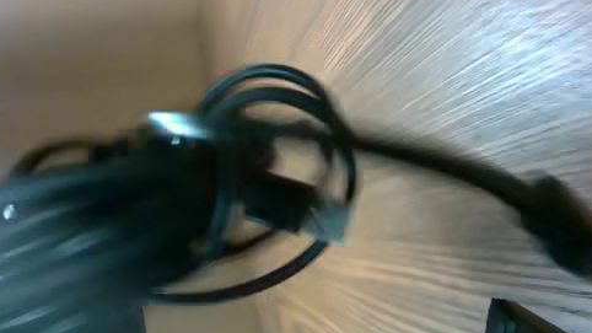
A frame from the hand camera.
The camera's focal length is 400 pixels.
Q: How far from the camera would you say the spot at (295, 156) is? Use a full sentence.
A: The z-distance from the camera to the spot at (295, 156) is 39.6 centimeters.
Q: In this image, which is closer: the spot at (488, 76) or the spot at (183, 328)? Use a full sentence.
A: Looking at the spot at (488, 76) and the spot at (183, 328), what sits nearer the lens is the spot at (488, 76).
Q: What's the range from the camera to the spot at (388, 39)? Use a full sentence.
A: The picture puts the spot at (388, 39) at a depth of 21.8 centimeters.
Q: The spot at (175, 81) — depth? Use a full sentence.
A: The camera is separated from the spot at (175, 81) by 85.0 centimeters.
Q: Next, the distance between the spot at (488, 76) and the spot at (183, 328). Use a full sentence.
A: The Euclidean distance from the spot at (488, 76) to the spot at (183, 328) measures 76.7 centimeters.
